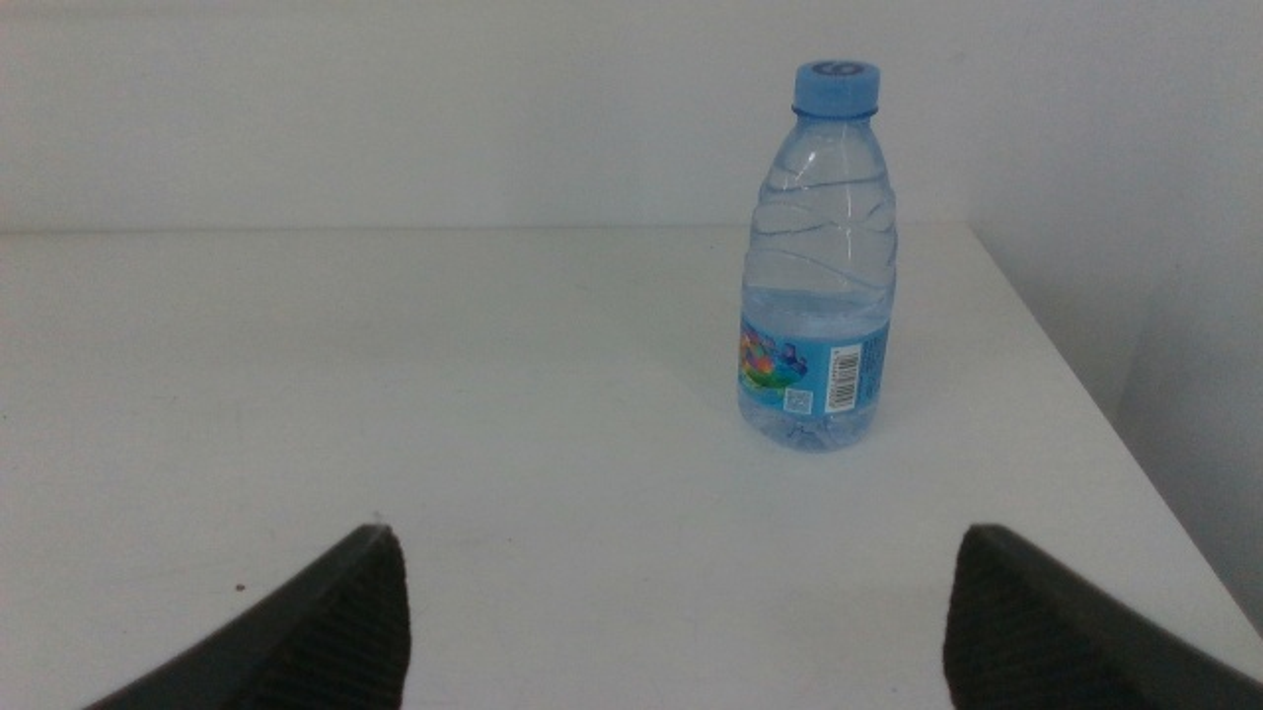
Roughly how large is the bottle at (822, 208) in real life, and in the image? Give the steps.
Physical size ~ 16.2 cm
Edge pixels: (811, 450), (829, 62)
Size in pixels = sqrt((829 - 811)**2 + (450 - 62)**2) = 388 px
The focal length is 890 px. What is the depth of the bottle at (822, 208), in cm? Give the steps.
Depth = focal length * physical size / size in pixels = 890 * 16.2 / 388 = 37.2 cm
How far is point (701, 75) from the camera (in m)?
0.569
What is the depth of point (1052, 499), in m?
0.374
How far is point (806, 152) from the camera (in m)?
0.345
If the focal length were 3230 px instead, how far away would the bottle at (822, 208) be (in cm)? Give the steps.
Depth = focal length * physical size / size in pixels = 3230 * 16.2 / 388 = 134.9 cm
